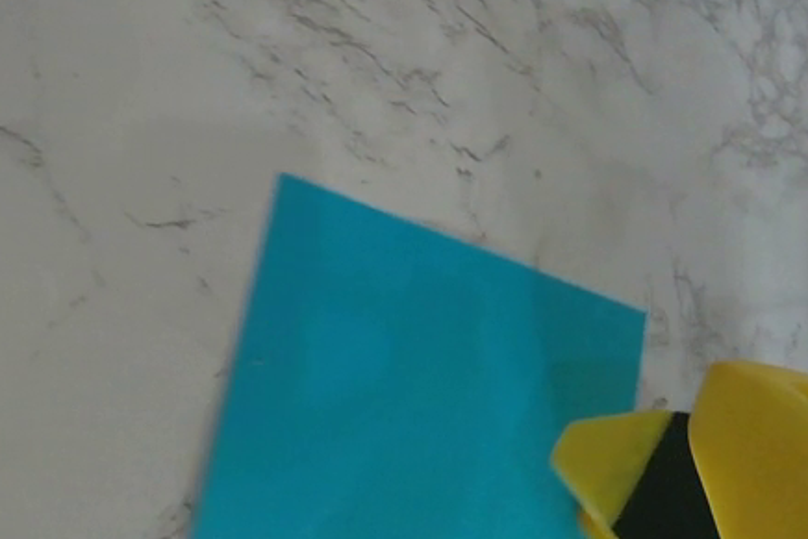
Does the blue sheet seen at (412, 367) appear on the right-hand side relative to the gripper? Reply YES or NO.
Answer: YES.
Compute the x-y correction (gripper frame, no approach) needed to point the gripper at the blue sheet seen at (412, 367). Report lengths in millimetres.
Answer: 25 mm to the right and 89 mm down.
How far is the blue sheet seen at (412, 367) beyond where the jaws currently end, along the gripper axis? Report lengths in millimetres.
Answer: Approx. 95 mm.
